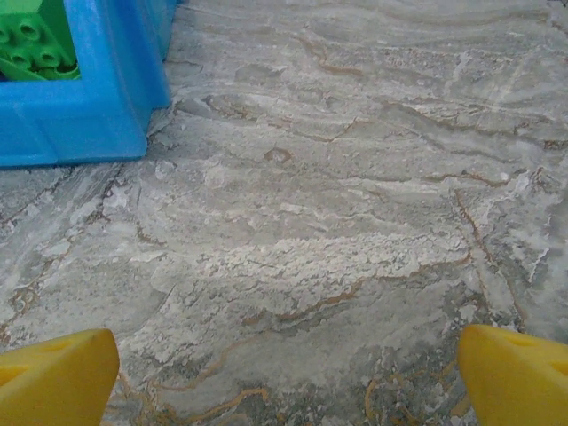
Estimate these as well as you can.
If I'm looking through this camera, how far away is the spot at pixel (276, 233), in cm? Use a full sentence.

The spot at pixel (276, 233) appears at a camera distance of 16.6 cm.

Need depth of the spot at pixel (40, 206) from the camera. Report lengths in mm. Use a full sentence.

The z-distance from the camera to the spot at pixel (40, 206) is 174 mm.

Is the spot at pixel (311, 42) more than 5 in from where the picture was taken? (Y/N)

Y

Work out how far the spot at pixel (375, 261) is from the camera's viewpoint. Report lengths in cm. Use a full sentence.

The spot at pixel (375, 261) lies at roughly 15.8 cm from the camera.

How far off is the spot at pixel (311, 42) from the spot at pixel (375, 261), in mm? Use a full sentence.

As the crow flies, the spot at pixel (375, 261) to the spot at pixel (311, 42) is 183 mm.

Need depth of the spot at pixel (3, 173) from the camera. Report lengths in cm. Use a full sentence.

The distance between the lens and the spot at pixel (3, 173) is 18.6 cm.

